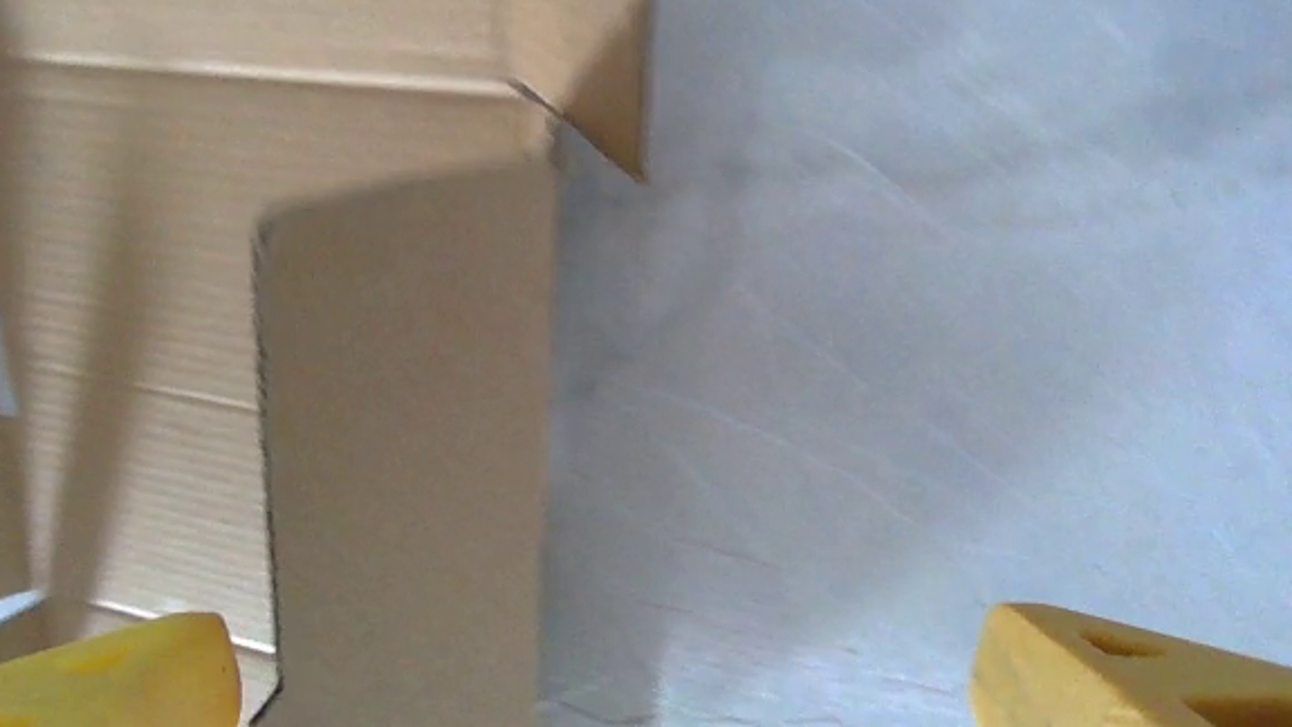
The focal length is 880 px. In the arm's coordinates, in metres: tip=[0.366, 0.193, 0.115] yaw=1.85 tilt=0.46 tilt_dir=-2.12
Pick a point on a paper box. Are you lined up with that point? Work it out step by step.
Paper box: pixel (247, 70)
Spot straight below the gripper: (750, 431)
Gap right in the image ~ -0.113 m
Gap up in the image ~ 0.081 m
Image right, in the arm's axes = (cos(yaw), sin(yaw)) = (cos(1.85), sin(1.85)) = (-0.276, 0.961)
Image up, in the arm's axes = (-sin(yaw), cos(yaw)) = (-0.961, -0.276)
Move = gap right * image right + gap up * image up = -0.113 * (-0.276, 0.961) + 0.081 * (-0.961, -0.276) = (-0.047, -0.131) m
Goal = tip + move = (0.366, 0.193) + (-0.047, -0.131) = (0.319, 0.062) m
Distance to move = sqrt((-0.047)**2 + (-0.131)**2) = 0.139 m
Lined up (within 0.02 m)? 0.139 >= 0.02, so no
